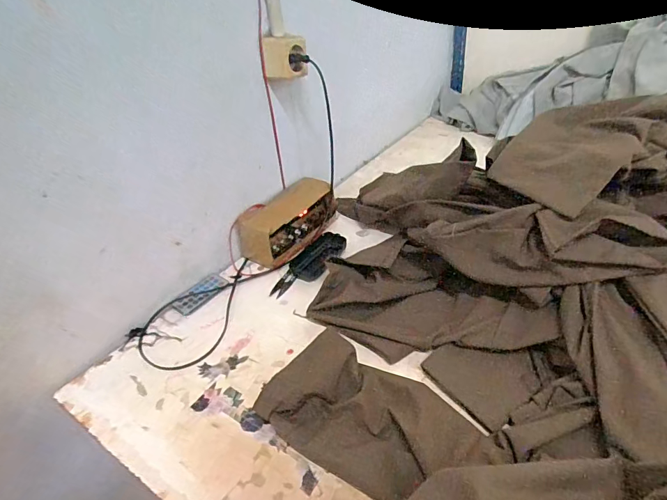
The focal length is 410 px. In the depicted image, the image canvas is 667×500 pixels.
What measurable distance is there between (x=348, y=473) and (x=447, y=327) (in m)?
0.21

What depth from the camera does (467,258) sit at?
51.5 cm

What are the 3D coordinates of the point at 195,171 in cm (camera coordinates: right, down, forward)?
(-19.8, -11.4, 60.6)

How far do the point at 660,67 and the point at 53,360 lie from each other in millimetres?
1109

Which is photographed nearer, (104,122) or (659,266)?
(659,266)

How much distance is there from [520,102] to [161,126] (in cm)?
78.4

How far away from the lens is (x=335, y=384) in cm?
46.8

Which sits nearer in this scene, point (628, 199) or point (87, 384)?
point (628, 199)

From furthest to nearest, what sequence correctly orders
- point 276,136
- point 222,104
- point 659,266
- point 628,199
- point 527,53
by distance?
point 527,53
point 276,136
point 222,104
point 628,199
point 659,266

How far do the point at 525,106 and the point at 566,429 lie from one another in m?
0.76

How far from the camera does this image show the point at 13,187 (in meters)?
0.41

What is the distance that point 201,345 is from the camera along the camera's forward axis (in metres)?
0.57

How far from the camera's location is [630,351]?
38.9 centimetres

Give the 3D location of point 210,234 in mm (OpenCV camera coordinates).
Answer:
(-190, -25, 652)

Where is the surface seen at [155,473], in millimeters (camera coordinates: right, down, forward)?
(-183, 233, 437)

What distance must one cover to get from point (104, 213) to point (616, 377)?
23.72 inches

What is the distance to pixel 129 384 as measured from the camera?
20.61 inches

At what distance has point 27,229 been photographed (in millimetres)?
450

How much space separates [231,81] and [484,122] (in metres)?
0.66

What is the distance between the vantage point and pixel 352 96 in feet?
2.78

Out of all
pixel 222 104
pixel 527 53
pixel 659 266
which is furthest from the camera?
pixel 527 53

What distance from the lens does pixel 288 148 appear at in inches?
28.71

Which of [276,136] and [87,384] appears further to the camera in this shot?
[276,136]
